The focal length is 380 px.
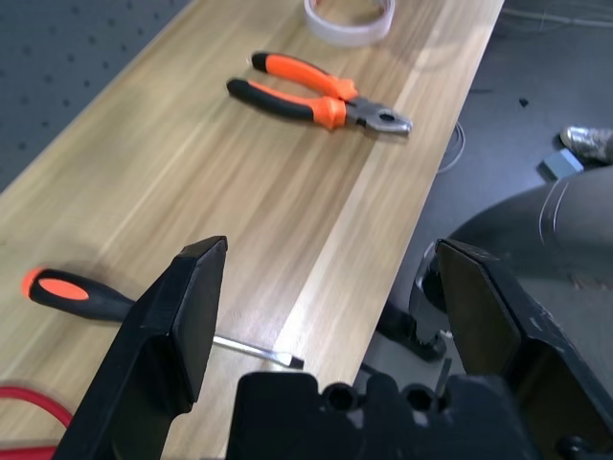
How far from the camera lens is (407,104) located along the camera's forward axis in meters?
0.323

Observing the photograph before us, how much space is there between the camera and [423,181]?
0.288 metres

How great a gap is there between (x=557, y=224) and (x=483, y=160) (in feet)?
2.551

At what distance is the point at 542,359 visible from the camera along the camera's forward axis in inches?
2.93

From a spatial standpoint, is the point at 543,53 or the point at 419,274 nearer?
the point at 419,274

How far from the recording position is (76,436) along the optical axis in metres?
0.061

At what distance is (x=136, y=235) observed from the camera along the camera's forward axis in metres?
0.264

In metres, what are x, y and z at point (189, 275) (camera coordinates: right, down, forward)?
(-0.030, 0.012, 0.098)

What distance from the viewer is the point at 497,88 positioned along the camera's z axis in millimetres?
1145

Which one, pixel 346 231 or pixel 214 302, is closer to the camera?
pixel 214 302

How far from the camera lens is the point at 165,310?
8.6 cm

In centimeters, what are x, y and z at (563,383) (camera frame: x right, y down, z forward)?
(4.8, 2.9, 7.0)

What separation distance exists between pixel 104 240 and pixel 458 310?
0.791 feet

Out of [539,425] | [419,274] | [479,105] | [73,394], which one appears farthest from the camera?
[479,105]

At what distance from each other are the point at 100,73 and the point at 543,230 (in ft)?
1.305

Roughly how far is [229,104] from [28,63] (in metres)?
0.139

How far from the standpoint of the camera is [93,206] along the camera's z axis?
0.274 m

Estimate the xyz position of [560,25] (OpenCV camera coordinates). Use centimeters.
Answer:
(86.1, -69.0, 125.7)

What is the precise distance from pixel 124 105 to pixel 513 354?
0.333m

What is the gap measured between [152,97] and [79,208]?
113 millimetres

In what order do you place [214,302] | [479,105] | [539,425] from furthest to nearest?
[479,105] → [214,302] → [539,425]

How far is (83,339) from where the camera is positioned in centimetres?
23.3

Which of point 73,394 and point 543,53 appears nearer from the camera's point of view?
point 73,394
